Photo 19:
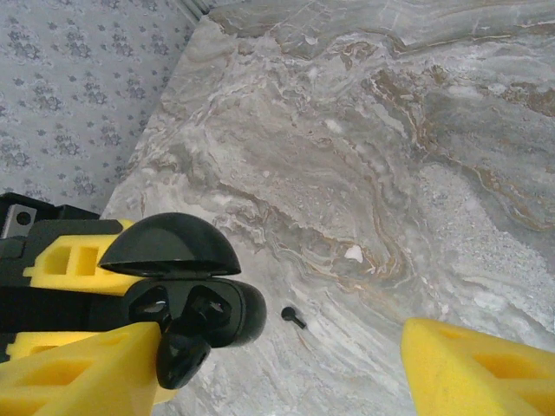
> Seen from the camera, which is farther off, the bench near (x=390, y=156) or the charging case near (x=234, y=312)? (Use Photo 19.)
That's the bench.
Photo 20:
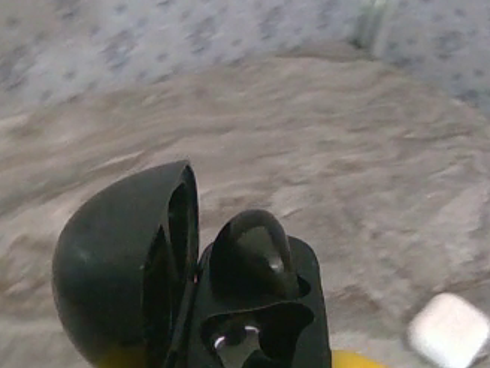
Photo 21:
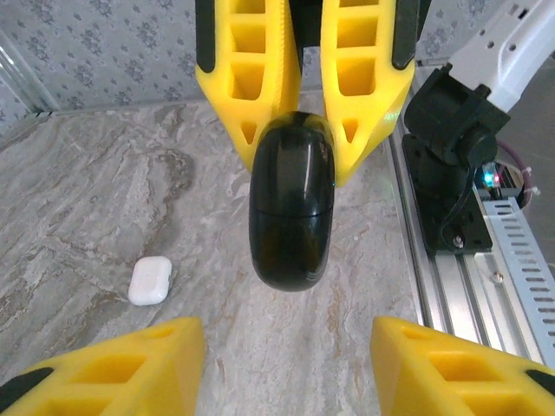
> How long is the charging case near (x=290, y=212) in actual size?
About 4.8 centimetres, I think.
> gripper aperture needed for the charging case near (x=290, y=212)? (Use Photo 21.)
Something like 2.2 centimetres.
